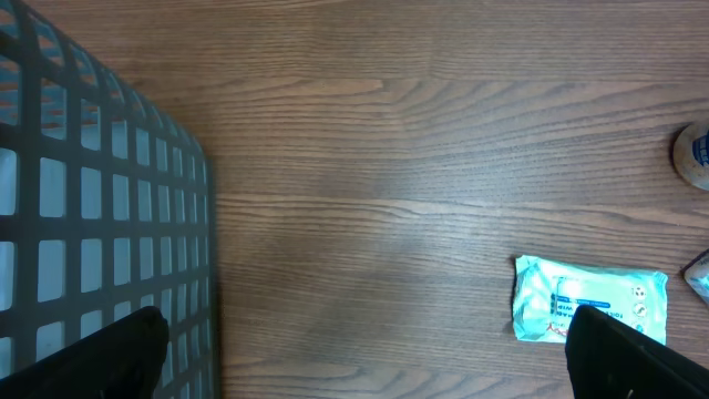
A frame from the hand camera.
Could you estimate how far the wipes pack @ (559,286) is from the fingertips of the gripper? Roughly is fine.
Answer: Around 28 cm, I'd say.
